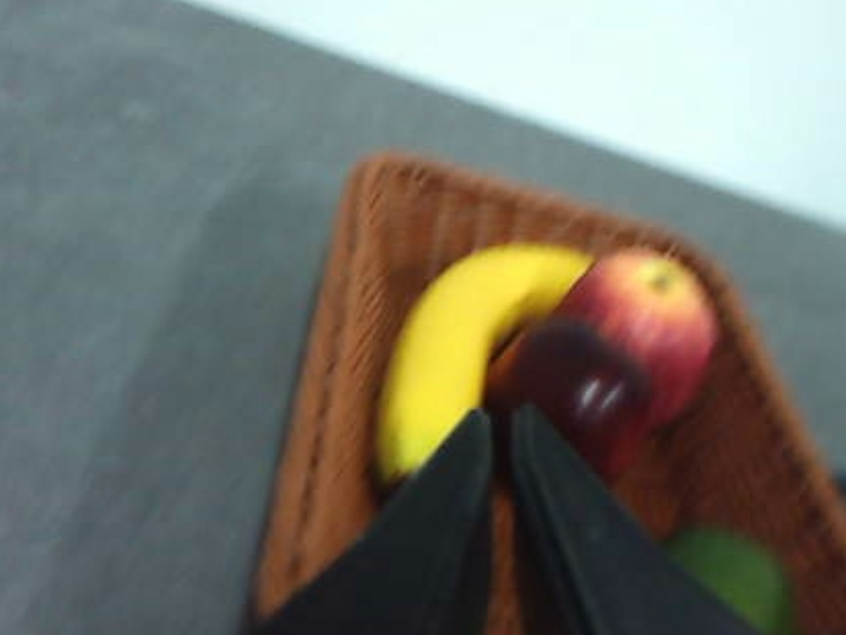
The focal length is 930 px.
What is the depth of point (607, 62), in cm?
76.3
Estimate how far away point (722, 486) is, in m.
0.376
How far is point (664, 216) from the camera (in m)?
0.707
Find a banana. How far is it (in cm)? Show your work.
Location: (457, 345)
Opposite edges: (412, 309), (486, 368)
Span in pixels = √((486 − 412)² + (368 − 309)²) = 95 px
Real span ≈ 4.0 cm
Distance from the camera = focal length × real span / span in pixels = 930 × 4.0 / 95 = 39.2 cm
